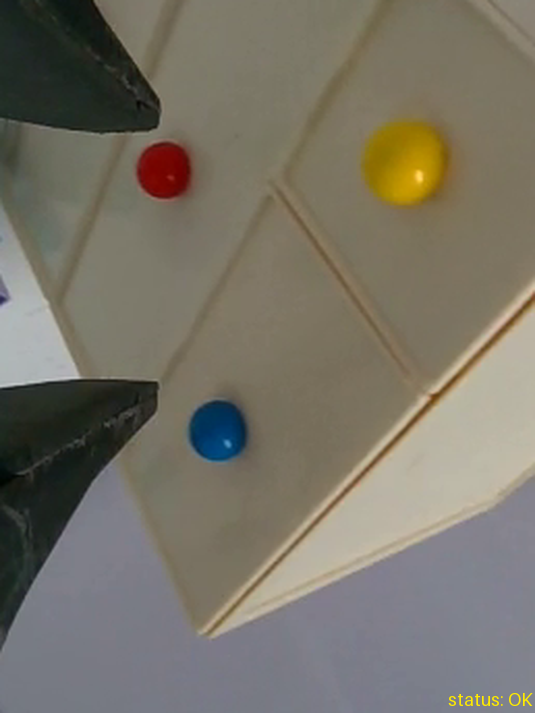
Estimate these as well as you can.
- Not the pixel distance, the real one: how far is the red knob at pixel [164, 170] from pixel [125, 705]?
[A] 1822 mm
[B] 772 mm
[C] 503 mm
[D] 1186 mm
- [C] 503 mm
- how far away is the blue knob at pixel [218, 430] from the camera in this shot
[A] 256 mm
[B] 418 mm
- [A] 256 mm
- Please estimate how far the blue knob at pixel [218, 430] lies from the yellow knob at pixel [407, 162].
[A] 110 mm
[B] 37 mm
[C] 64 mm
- [A] 110 mm
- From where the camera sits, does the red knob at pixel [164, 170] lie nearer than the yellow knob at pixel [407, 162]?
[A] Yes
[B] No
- [B] No
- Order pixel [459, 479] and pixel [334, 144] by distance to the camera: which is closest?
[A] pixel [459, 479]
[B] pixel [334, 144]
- [B] pixel [334, 144]
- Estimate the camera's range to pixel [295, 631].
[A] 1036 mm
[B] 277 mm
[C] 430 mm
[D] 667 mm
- [D] 667 mm
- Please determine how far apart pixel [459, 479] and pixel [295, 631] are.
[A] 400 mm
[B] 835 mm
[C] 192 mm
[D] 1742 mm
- [A] 400 mm
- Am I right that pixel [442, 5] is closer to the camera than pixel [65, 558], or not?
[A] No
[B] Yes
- [B] Yes
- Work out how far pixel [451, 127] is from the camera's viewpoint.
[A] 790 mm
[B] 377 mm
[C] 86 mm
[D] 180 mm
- [D] 180 mm
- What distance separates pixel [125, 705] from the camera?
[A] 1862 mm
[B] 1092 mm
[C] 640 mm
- [C] 640 mm
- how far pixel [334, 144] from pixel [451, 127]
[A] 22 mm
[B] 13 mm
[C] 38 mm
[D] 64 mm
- [C] 38 mm
